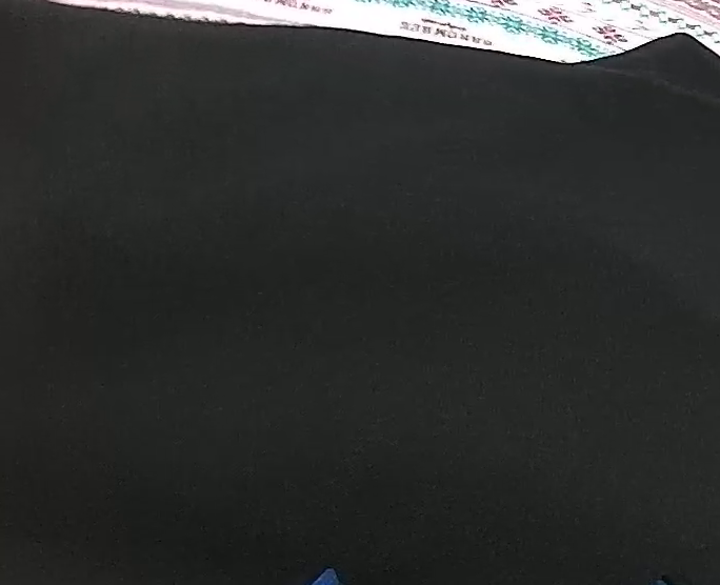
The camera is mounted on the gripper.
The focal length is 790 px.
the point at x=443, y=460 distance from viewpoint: 0.160 metres
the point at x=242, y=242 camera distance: 0.195 metres
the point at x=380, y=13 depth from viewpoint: 0.306 metres
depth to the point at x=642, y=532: 0.153 metres
